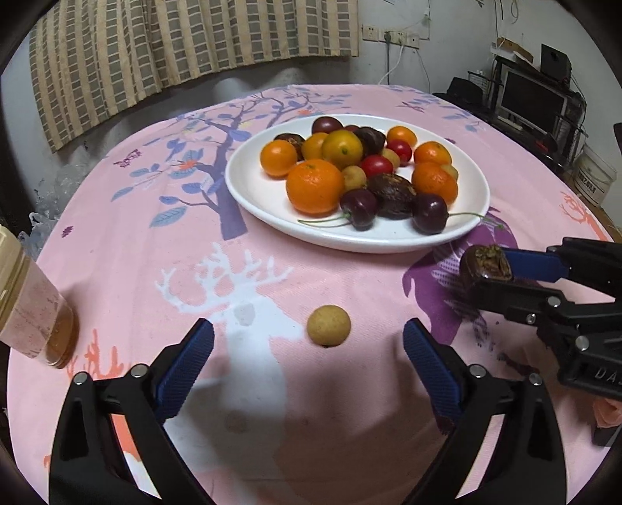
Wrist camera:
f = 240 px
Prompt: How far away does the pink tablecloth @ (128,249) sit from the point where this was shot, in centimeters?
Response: 18.5

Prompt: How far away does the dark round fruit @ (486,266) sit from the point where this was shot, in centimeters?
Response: 10.1

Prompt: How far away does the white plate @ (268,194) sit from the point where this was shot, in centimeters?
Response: 20.9

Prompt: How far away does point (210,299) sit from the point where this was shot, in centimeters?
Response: 15.0

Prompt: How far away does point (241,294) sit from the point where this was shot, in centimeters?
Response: 15.2

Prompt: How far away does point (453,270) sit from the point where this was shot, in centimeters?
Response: 15.2

